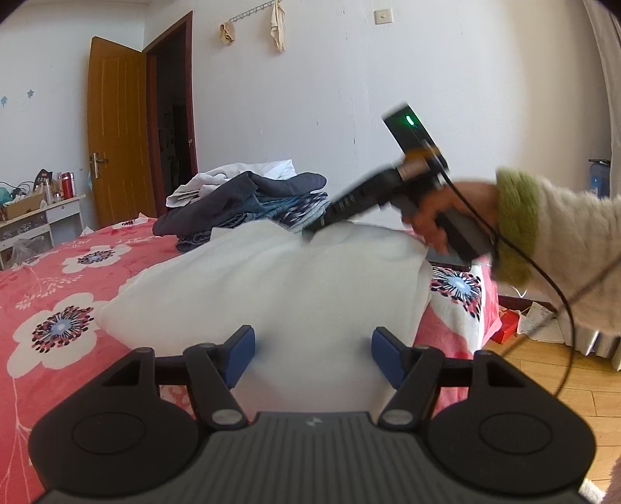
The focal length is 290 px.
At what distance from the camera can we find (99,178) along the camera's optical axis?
5.449 feet

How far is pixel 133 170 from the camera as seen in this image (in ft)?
6.708

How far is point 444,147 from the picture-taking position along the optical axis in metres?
1.100

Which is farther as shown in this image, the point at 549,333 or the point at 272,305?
the point at 549,333

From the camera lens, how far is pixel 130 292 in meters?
0.234

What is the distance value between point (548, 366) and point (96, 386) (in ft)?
4.075

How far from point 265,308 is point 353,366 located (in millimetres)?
65

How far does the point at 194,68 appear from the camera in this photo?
161.8cm

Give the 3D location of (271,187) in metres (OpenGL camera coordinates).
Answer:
(-0.063, 0.118, -0.425)

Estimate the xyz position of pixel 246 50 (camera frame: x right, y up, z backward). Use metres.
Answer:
(-0.401, 1.304, -1.369)

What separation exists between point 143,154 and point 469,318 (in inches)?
107.77

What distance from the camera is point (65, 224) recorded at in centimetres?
151.7

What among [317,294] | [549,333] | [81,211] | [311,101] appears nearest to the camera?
[317,294]

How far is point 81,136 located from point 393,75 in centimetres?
232.8

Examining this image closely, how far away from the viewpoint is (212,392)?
70mm

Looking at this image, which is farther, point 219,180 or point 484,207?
point 219,180

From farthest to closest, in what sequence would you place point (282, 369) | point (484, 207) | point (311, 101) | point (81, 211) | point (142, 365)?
point (81, 211)
point (311, 101)
point (484, 207)
point (282, 369)
point (142, 365)

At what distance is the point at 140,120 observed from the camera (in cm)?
203.5

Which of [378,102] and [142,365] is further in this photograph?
[378,102]

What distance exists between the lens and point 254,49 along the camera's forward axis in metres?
1.344

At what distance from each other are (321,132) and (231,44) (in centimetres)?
94.2

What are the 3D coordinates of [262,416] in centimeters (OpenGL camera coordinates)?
(-1.2, -3.6, -6.1)

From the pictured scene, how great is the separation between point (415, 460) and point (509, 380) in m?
0.047
